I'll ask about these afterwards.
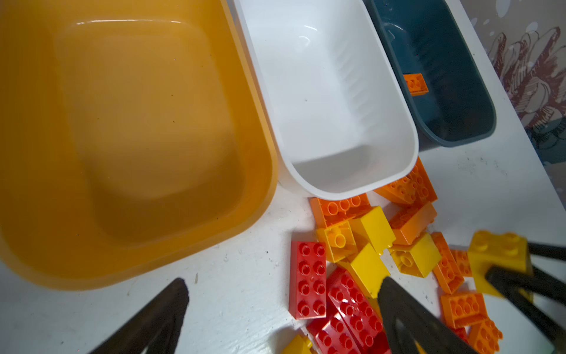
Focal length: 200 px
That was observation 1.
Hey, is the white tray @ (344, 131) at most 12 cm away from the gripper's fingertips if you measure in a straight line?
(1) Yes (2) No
(2)
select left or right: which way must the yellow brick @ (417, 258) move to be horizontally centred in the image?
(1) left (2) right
(1)
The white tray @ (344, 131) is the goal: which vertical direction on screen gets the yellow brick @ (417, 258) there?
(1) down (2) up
(2)
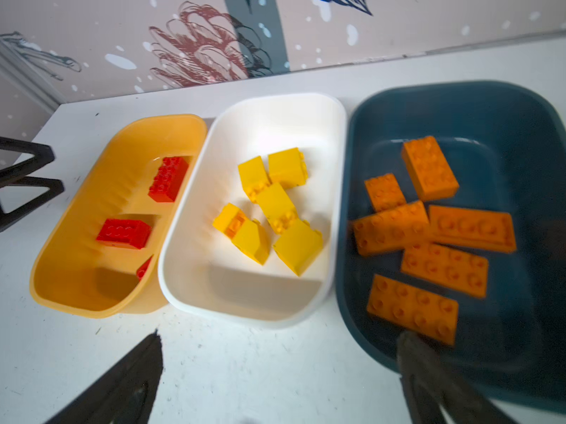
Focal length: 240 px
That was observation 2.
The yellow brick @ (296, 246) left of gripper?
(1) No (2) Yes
(1)
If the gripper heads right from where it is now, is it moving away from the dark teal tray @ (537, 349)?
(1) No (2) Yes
(1)
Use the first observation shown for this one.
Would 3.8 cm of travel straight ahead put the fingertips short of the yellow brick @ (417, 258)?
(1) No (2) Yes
(2)
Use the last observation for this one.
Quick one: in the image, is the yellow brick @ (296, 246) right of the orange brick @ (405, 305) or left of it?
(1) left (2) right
(1)
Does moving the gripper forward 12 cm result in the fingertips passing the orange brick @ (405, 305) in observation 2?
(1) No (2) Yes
(2)
